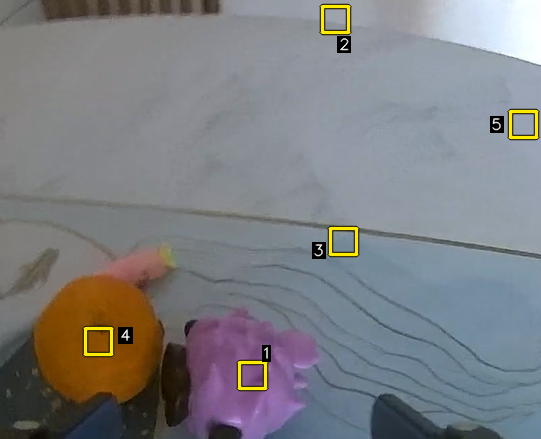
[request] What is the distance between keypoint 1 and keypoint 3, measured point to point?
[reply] ~12.1 centimetres
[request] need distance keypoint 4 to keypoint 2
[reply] ~109.2 centimetres
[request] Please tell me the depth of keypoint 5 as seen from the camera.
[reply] ~35.7 centimetres
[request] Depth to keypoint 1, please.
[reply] ~16.6 centimetres
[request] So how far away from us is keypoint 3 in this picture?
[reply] ~27.0 centimetres
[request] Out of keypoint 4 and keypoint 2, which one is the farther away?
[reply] keypoint 2
